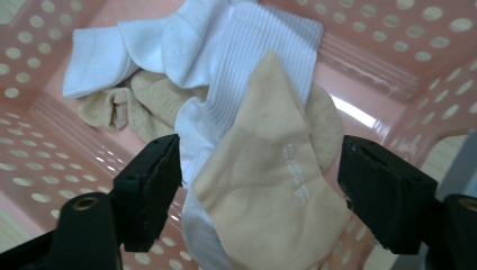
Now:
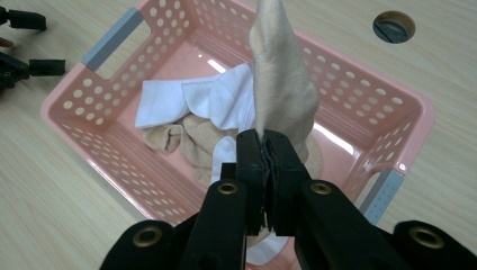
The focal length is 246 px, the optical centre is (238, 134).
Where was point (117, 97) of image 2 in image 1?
[33, 54]
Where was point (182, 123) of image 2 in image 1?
[130, 85]
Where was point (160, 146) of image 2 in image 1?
[103, 122]
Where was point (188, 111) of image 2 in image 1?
[135, 66]
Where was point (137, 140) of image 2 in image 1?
[75, 116]
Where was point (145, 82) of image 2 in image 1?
[77, 32]
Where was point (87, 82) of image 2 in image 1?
out of view
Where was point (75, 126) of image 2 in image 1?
out of view
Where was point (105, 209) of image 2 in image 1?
hidden
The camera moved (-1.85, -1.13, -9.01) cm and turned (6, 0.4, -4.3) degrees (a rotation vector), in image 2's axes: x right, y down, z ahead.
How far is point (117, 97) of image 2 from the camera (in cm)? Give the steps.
Match in image 1: (33, 54)
Lens distortion: small
With the camera's turn undone = (33, 54) rotated by (-6, -0.4, 4.3) degrees = (42, 67)
Disparity in x = 42 − 117 = -75 px
Pixels from centre = 42 − 238 = -196 px
Depth = (focal length × move right − pixels from centre × move ahead) ÷ disparity = (246 × (-1.85) − (-196) × (-9.01)) ÷ (-75) = (-455.1 − 1765.96) ÷ (-75) = -2221.06 ÷ (-75) = 29.6 cm
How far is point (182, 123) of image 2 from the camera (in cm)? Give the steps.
Match in image 1: (130, 85)
Lens distortion: small
With the camera's turn undone = (130, 85) rotated by (-6, -0.4, 4.3) degrees = (133, 103)
Disparity in x = 133 − 182 = -49 px
Pixels from centre = 133 − 238 = -105 px
Depth = (focal length × move right − pixels from centre × move ahead) ÷ disparity = (246 × (-1.85) − (-105) × (-9.01)) ÷ (-49) = (-455.1 − 946.05) ÷ (-49) = -1401.15 ÷ (-49) = 28.6 cm
